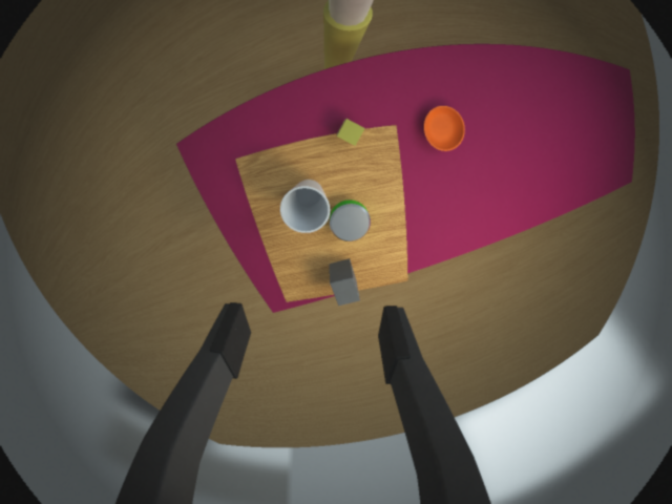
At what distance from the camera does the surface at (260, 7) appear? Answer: about 0.684 meters
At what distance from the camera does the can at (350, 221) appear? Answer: about 0.484 meters
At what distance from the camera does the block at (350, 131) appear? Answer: about 0.392 meters
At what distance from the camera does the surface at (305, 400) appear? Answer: about 2.376 meters
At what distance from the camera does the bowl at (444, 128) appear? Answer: about 0.419 meters
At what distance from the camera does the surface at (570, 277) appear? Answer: about 1.667 meters
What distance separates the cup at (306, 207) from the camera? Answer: about 0.490 meters
